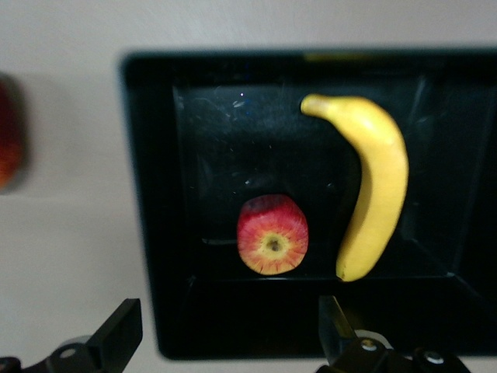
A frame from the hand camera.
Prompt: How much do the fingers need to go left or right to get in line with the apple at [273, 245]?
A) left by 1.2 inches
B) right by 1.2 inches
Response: B

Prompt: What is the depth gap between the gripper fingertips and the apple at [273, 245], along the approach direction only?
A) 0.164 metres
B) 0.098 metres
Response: B

